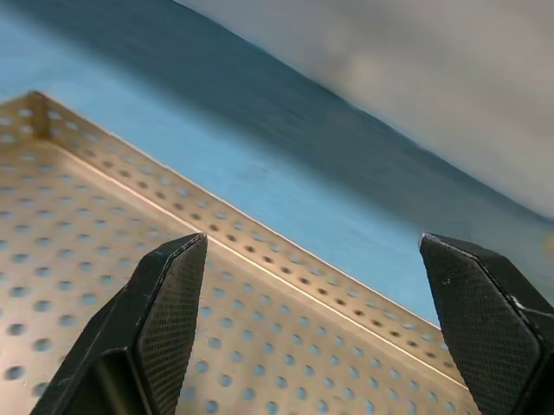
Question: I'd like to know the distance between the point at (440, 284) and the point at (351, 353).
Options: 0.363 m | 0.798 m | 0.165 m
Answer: 0.165 m

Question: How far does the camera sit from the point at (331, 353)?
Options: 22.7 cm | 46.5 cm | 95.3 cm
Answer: 22.7 cm

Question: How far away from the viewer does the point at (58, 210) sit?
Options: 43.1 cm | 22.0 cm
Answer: 22.0 cm

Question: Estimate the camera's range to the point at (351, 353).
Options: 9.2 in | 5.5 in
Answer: 9.2 in

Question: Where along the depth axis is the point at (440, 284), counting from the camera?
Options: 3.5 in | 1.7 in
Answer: 3.5 in

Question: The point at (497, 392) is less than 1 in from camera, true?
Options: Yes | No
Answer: No

